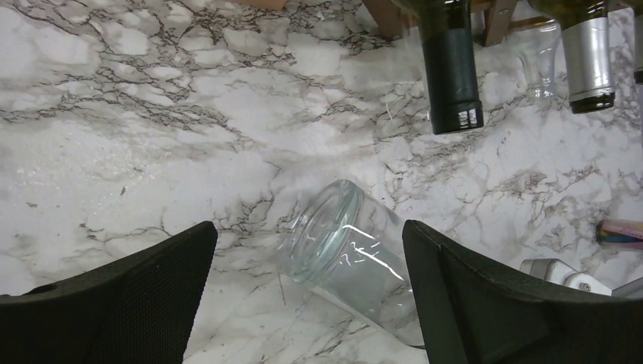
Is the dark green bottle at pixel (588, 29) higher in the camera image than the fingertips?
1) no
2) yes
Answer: 2
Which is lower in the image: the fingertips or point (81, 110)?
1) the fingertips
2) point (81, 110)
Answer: 1
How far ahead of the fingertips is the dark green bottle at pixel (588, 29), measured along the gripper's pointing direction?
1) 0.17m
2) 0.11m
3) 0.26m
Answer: 1
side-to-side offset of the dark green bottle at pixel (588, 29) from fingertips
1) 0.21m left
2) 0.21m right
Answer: 2
